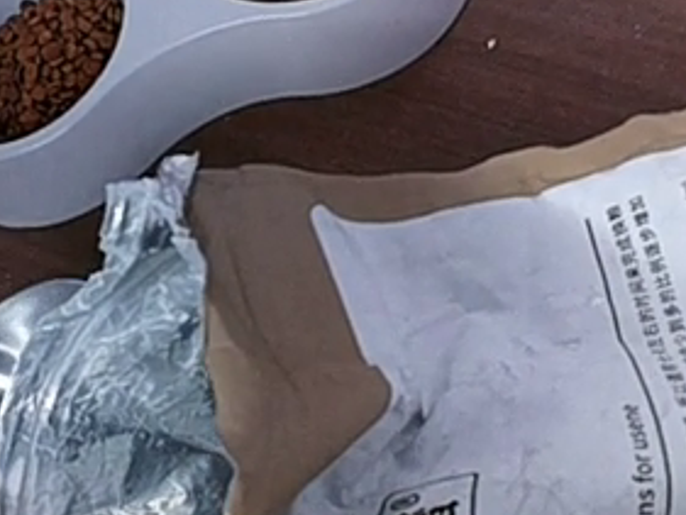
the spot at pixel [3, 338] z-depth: 34.7 cm
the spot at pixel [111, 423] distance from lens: 8.9 cm
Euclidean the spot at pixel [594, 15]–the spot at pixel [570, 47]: 2.2 cm
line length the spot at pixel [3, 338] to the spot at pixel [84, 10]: 16.9 cm
